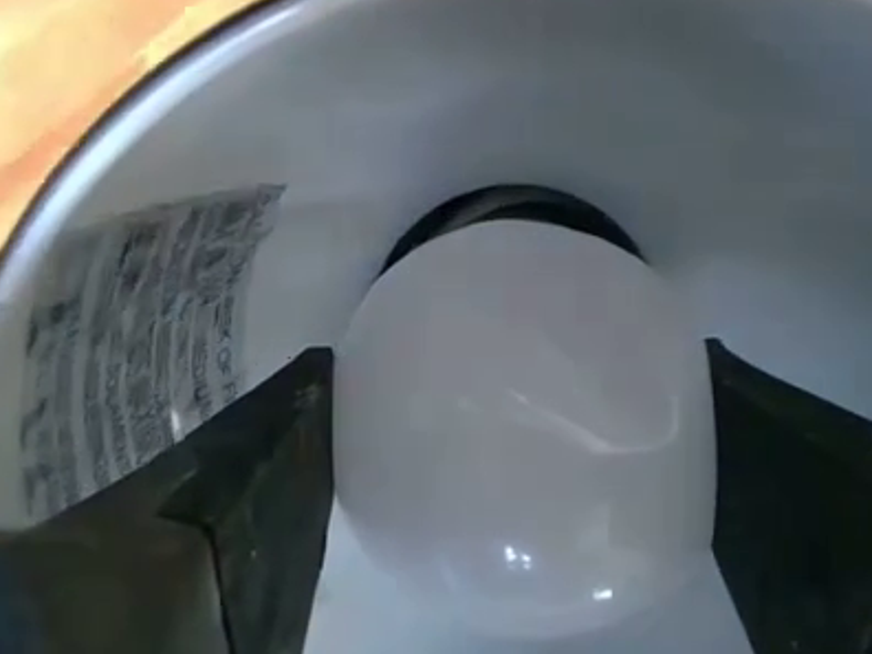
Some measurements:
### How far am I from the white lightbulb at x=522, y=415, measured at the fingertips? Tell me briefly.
Roughly 1.7 centimeters.

